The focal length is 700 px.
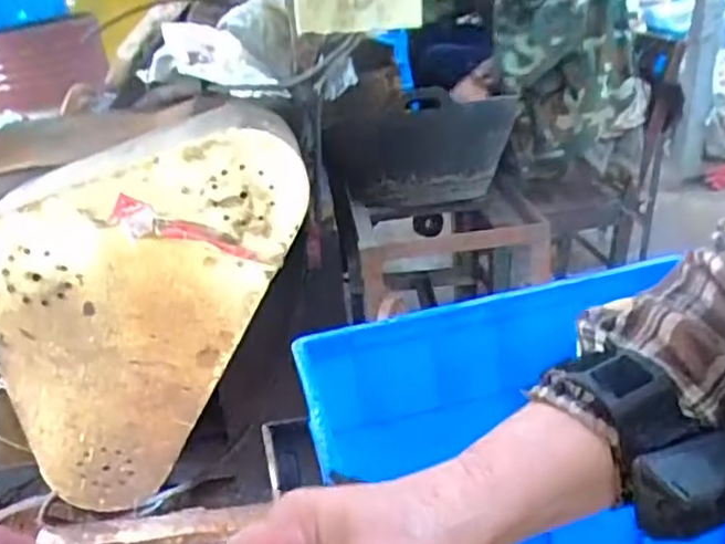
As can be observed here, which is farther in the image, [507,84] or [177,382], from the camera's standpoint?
[507,84]

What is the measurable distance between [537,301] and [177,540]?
1.039 metres

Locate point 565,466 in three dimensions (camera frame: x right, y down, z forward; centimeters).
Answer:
(8.7, 8.3, 30.3)

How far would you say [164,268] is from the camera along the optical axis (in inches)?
46.76

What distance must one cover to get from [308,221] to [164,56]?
449 millimetres

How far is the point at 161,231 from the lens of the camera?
1.156m

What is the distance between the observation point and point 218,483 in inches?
61.94

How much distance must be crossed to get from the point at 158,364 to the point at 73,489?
1.194 ft

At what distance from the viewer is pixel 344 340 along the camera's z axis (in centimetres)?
84.4

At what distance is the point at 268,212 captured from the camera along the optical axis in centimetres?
118.3

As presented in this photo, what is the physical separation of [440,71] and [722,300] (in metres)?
1.398

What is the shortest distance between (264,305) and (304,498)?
1028 millimetres

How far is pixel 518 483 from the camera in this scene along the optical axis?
297 millimetres

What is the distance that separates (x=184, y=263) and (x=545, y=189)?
1.050 metres

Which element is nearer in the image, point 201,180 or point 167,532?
point 201,180

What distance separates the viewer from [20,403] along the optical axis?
1302 mm

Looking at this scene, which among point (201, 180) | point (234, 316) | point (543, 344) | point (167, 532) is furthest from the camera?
point (167, 532)

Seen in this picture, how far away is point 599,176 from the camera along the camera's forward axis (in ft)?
6.252

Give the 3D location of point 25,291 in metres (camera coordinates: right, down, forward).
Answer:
(-0.581, 0.033, 1.182)

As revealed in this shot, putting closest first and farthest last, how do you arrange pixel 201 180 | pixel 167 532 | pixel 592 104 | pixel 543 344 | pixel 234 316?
pixel 543 344
pixel 201 180
pixel 234 316
pixel 167 532
pixel 592 104

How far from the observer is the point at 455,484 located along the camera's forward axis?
0.291 meters

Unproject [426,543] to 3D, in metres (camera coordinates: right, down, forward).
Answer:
(0.025, 0.107, 0.275)

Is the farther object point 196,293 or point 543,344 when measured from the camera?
point 196,293
